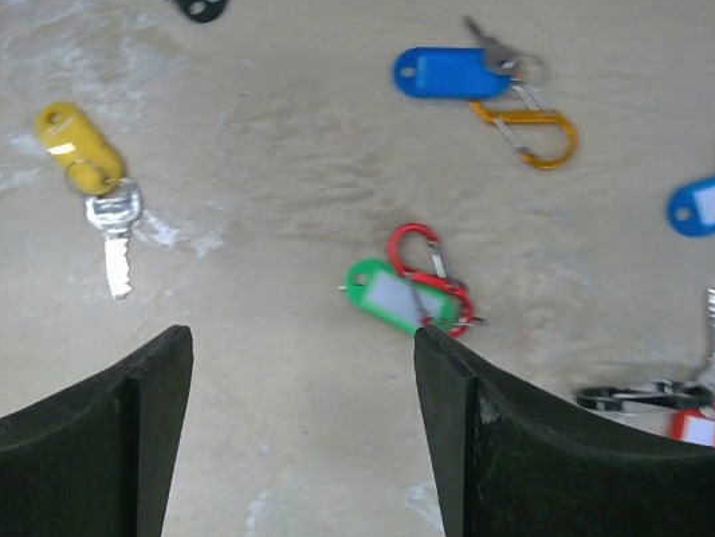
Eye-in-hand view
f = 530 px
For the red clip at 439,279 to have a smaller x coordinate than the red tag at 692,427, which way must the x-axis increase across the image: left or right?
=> right
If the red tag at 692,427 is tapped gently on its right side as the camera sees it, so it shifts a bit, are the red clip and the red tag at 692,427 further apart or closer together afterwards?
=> closer together
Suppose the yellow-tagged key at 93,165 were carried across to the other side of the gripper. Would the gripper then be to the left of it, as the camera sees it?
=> yes
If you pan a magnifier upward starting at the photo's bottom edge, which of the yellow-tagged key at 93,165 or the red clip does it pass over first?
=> the red clip
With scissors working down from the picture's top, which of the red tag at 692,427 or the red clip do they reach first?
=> the red clip
